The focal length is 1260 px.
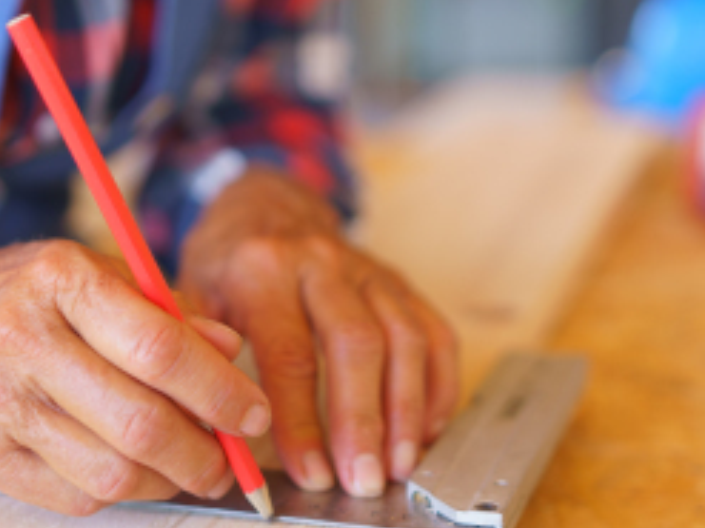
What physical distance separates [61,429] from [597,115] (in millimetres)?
1364

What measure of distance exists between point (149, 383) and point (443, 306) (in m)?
0.43

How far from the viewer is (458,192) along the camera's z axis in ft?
4.37

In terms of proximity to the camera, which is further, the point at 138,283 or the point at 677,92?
the point at 677,92

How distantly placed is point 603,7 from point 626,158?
11.7 ft

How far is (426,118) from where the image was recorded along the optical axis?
182 centimetres

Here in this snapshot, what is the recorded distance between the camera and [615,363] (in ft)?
2.86

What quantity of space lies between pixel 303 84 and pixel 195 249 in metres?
0.46

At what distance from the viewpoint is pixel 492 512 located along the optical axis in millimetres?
562

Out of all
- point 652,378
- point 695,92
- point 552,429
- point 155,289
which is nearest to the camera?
point 155,289

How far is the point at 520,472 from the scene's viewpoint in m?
0.61

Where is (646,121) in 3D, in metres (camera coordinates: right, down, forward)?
(0.41, -0.20, 1.76)

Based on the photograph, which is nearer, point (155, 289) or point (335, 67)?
point (155, 289)

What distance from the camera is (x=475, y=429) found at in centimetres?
66

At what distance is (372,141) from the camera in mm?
1694

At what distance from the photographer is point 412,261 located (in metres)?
1.08

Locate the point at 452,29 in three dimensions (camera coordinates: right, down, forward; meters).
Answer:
(0.54, -1.26, 6.72)

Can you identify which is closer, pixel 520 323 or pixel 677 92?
pixel 520 323

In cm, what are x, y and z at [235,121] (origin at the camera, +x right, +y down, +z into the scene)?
(-11, -13, 117)

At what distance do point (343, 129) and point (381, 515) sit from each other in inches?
28.5

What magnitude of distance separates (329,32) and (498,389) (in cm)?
63

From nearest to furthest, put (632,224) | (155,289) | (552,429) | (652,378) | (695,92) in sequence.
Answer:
(155,289) → (552,429) → (652,378) → (632,224) → (695,92)

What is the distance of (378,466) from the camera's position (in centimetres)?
61
